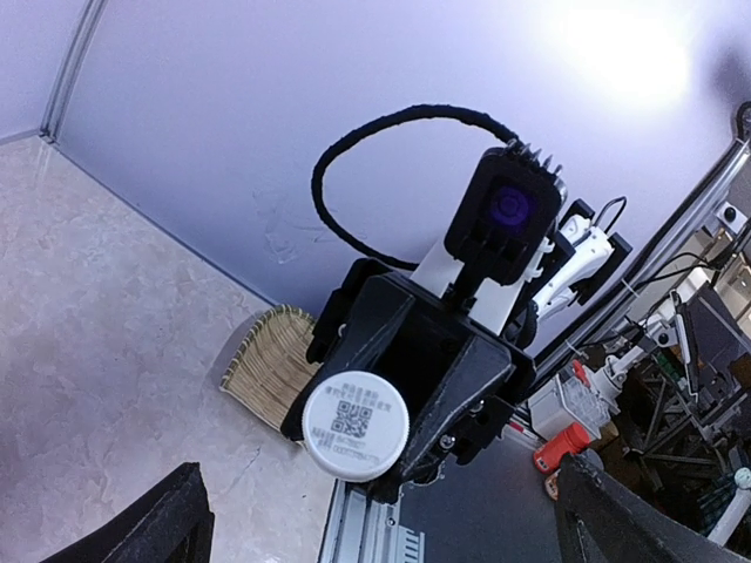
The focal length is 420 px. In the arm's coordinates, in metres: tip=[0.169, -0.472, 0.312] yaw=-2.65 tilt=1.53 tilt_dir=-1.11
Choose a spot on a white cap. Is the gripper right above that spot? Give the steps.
White cap: pixel (356, 416)
Spot straight below the gripper: (381, 487)
Offset right in the picture ≈ -0.015 m
Offset up in the picture ≈ 0.009 m
Picture right, in the arm's axes = (cos(yaw), sin(yaw)) = (cos(-2.65), sin(-2.65)) = (-0.882, -0.472)
Picture up, in the arm's axes = (-sin(yaw), cos(yaw)) = (0.472, -0.882)
Move = offset right × picture right + offset up × picture up = -0.015 × (-0.882, -0.472) + 0.009 × (0.472, -0.882) = (0.017, -0.001) m
Goal = tip + move = (0.169, -0.472) + (0.017, -0.001) = (0.186, -0.473) m
Length of the move = √(0.017² + (-0.001)²) = 0.017 m
Lined up (within 0.02 m)? 0.017 < 0.02, so yes
